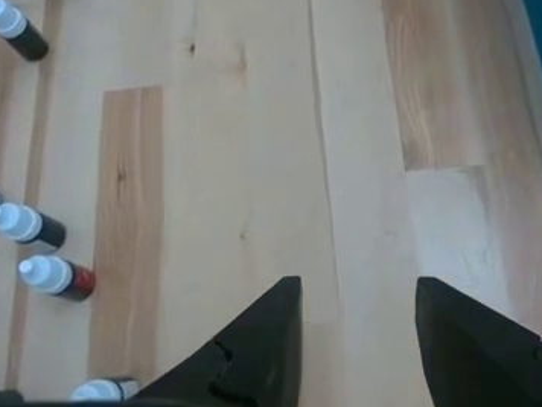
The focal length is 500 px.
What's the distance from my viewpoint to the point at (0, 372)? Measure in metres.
Roughly 0.269 m.
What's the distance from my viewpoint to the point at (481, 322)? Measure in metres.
Roughly 0.078 m.
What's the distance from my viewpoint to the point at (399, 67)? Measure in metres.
Roughly 0.295 m.
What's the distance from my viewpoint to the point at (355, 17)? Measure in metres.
Roughly 0.311 m.
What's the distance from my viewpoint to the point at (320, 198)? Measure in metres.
Roughly 0.276 m.
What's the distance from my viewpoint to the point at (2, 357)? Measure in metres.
Roughly 0.272 m.
